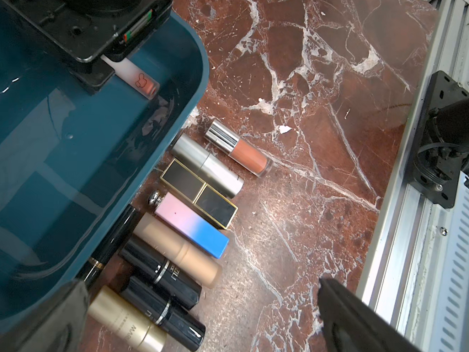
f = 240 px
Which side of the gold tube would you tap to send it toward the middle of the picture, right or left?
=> left
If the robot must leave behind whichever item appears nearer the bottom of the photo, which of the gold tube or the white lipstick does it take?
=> the white lipstick
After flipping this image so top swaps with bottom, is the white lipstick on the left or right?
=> left
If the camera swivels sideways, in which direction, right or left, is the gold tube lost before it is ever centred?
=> right
